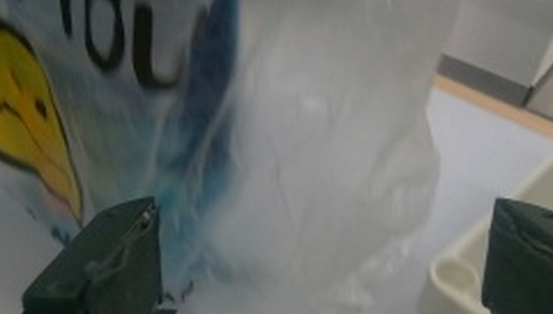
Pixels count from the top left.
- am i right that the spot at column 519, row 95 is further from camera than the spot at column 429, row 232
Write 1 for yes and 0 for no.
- 1
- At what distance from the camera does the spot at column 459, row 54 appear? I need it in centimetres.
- 177 centimetres
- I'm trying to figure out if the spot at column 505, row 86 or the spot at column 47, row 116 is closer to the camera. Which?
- the spot at column 47, row 116
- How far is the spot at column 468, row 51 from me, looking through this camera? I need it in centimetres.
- 175 centimetres
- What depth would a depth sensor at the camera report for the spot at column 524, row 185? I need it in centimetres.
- 24 centimetres
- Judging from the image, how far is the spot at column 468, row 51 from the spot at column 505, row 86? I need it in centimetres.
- 17 centimetres
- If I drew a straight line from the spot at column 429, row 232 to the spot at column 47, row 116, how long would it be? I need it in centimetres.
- 23 centimetres
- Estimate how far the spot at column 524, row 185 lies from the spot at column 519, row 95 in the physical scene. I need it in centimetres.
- 163 centimetres
